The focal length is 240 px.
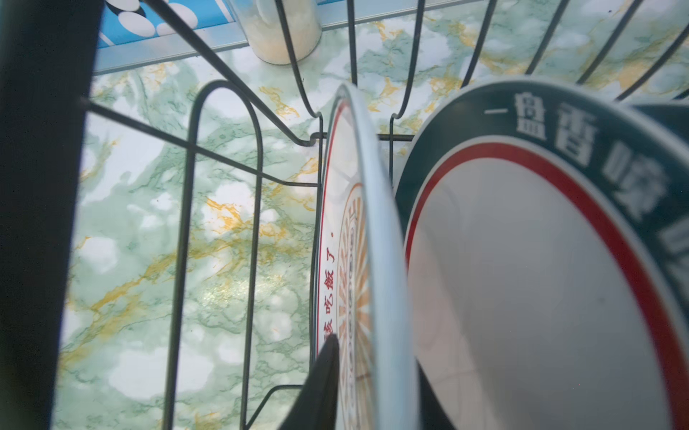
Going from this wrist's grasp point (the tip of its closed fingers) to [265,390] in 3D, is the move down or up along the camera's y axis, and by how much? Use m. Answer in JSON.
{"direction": "down", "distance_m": 0.083}

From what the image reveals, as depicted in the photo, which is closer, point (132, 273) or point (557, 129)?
point (557, 129)

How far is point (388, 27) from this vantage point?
8.31 inches

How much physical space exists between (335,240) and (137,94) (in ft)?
0.73

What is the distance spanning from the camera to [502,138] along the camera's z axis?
0.287ft

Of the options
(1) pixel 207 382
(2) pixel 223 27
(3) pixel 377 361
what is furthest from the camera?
(2) pixel 223 27

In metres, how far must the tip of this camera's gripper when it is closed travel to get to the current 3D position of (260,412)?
0.16

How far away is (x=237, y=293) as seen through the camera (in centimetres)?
19.7

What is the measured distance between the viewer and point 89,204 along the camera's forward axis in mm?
203

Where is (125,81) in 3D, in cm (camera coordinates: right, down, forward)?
(-20.4, -10.5, 21.1)

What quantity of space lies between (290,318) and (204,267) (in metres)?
0.08

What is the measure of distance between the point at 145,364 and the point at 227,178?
15.3cm

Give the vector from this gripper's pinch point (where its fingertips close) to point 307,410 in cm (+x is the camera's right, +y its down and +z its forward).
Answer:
(-1.4, -0.2, -3.2)

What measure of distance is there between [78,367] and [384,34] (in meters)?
0.36

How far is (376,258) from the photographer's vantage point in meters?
0.06

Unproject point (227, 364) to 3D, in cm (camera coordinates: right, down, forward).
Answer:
(-10.5, 11.5, 19.3)

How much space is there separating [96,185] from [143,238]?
0.06 metres

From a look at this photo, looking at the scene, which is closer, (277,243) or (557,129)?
(557,129)

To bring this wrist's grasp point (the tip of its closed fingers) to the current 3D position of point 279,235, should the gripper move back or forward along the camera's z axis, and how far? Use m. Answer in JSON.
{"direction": "forward", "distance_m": 0.104}

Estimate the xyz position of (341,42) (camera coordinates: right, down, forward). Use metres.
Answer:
(-0.015, -0.138, 0.211)

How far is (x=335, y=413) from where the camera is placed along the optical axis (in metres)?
0.08

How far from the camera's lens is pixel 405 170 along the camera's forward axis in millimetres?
157

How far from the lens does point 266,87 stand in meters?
0.21

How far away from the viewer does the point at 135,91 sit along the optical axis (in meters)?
0.21

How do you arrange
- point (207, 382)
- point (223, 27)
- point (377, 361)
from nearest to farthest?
point (377, 361)
point (207, 382)
point (223, 27)

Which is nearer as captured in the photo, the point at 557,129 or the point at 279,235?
the point at 557,129

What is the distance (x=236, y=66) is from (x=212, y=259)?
0.514 feet
